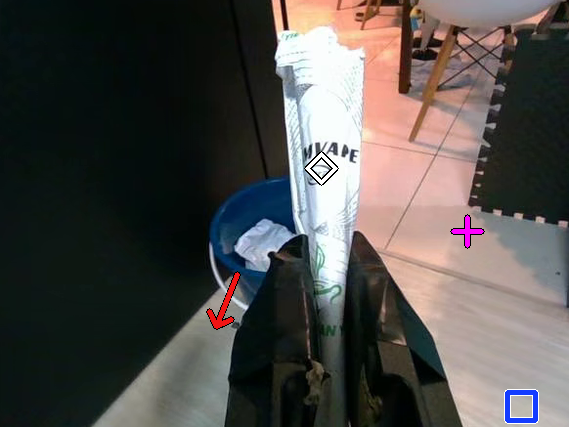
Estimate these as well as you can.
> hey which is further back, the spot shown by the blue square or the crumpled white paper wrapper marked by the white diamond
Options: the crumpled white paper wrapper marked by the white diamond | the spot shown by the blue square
the spot shown by the blue square
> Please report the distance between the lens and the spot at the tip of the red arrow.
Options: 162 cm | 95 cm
95 cm
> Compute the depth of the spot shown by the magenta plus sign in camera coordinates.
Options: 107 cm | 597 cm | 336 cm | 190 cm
107 cm
